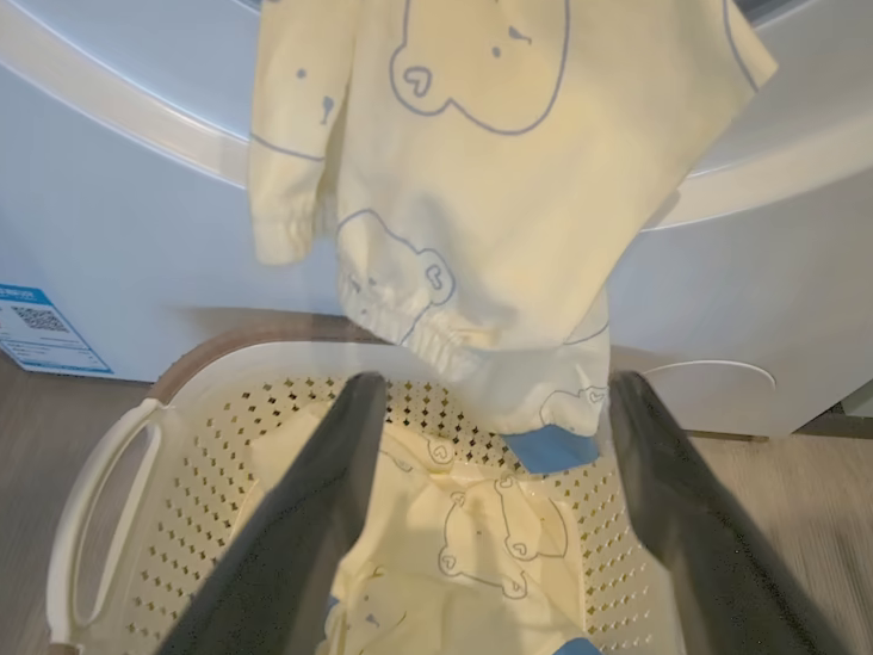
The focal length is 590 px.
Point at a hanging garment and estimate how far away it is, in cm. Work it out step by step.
Pixel: (480, 124)
Opposite edges: (257, 38), (651, 221)
Apparent size = sqrt((651 - 257)^2 + (221 - 38)^2) = 434 px
Real size: about 14.3 cm
Distance = focal length * real size / apparent size = 590 * 14.3 / 434 = 19.4 cm
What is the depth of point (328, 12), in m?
0.18
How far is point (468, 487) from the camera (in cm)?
39.9
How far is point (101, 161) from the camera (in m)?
0.25
